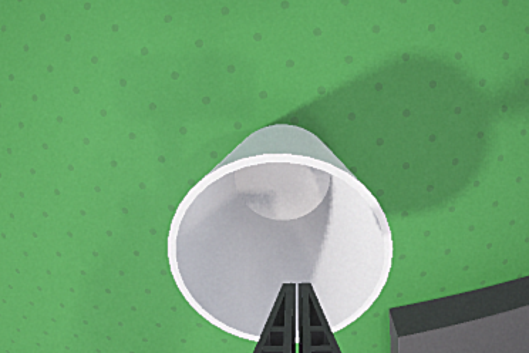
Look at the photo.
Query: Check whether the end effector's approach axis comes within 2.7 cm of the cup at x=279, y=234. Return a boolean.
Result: false
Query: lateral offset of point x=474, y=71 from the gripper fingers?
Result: right by 10.8 cm
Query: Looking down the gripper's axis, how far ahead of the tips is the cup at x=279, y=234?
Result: approximately 11.0 cm
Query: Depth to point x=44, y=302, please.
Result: approximately 29.3 cm
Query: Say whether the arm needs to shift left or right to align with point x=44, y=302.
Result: left
